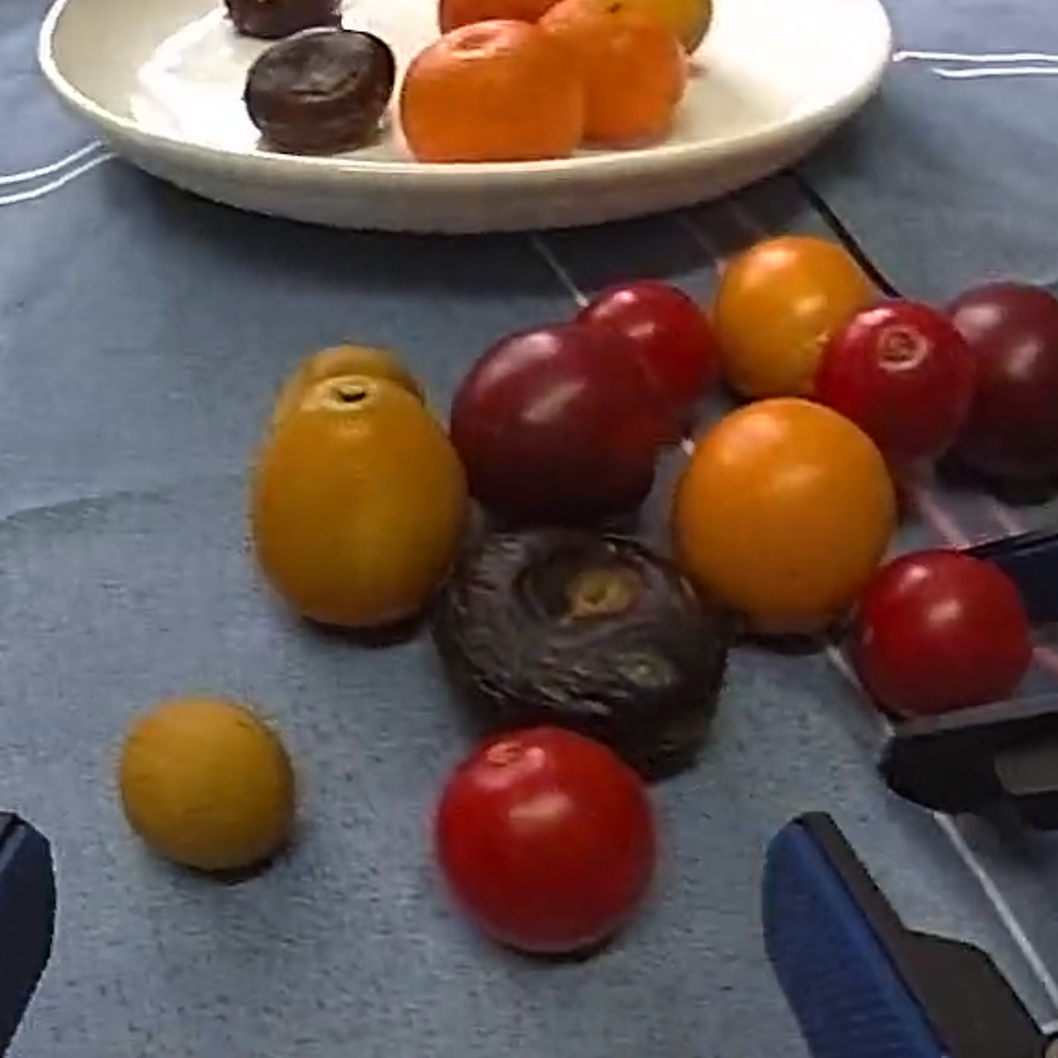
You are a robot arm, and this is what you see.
If this photo were flipped left-to-right, would the small yellow fruit at column 210, row 789 be to the left or right of the small red tomato at column 539, row 830?
Right
If image x increased to the left instead, would the x of the small yellow fruit at column 210, row 789 minus the x of the small red tomato at column 539, row 830 be negative or positive?
Positive
